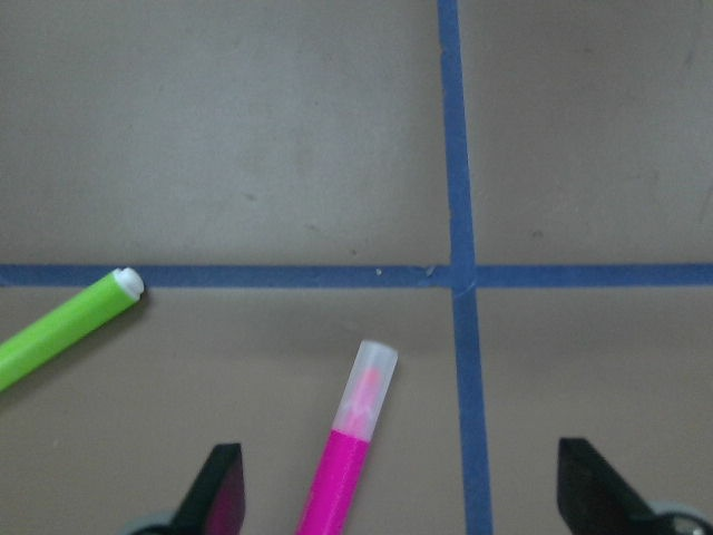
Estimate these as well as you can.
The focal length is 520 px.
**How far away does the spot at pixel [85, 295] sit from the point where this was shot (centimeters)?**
20.4 cm

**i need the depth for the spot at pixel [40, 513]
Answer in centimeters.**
19.3 cm

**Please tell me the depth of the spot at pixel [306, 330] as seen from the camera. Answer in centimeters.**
21.1 cm

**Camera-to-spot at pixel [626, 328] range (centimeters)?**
20.8 cm

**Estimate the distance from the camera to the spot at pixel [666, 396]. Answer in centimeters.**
20.0 cm

